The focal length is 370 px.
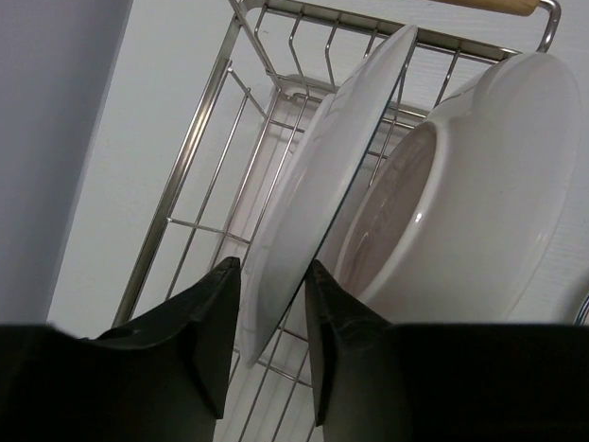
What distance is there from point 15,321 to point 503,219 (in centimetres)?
48.9

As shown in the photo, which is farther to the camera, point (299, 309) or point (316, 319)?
point (299, 309)

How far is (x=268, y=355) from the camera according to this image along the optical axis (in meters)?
0.339

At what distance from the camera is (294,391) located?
1.089 ft

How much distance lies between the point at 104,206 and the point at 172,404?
392mm

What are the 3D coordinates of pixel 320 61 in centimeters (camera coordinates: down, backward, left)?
(-15.6, -36.7, -2.5)

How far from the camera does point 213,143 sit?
1.256ft

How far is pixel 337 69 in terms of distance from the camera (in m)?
0.362

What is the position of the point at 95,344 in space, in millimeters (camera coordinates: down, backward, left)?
(14, -41, 23)

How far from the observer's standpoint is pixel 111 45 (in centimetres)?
42.4

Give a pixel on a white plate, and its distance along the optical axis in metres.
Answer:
(334, 174), 0.138 metres

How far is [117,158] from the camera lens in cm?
40.6

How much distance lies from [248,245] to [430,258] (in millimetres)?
234

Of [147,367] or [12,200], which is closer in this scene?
[147,367]

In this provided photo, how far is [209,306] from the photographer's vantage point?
0.093m

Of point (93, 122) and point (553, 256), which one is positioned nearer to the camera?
point (553, 256)

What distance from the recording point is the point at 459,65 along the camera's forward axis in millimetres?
343

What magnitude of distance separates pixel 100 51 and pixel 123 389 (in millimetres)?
482

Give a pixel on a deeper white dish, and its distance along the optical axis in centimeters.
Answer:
(492, 193), 12.9 centimeters
